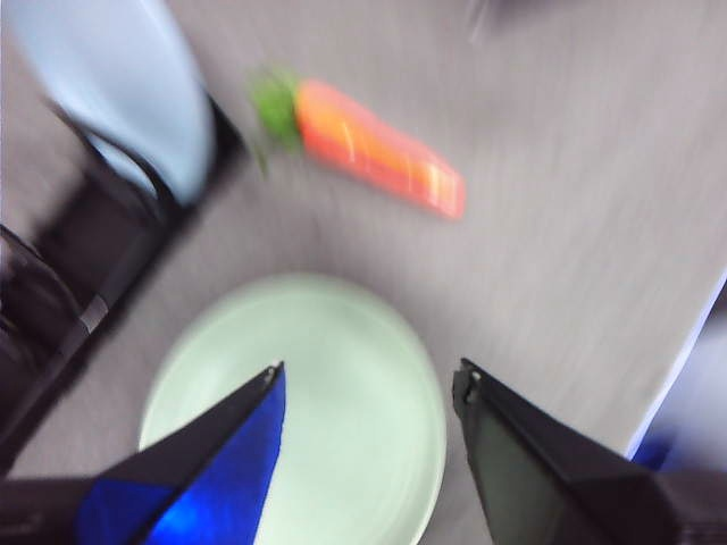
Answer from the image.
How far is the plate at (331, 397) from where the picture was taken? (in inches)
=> The camera is 13.4 inches from the plate at (331, 397).
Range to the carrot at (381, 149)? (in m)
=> 0.389 meters from the camera.
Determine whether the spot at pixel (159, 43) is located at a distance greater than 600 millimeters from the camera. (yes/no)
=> No.
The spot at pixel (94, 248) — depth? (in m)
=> Around 0.418 meters.
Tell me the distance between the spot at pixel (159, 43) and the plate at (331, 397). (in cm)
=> Close to 24.8 centimeters.
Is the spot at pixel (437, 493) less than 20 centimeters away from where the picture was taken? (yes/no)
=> No.
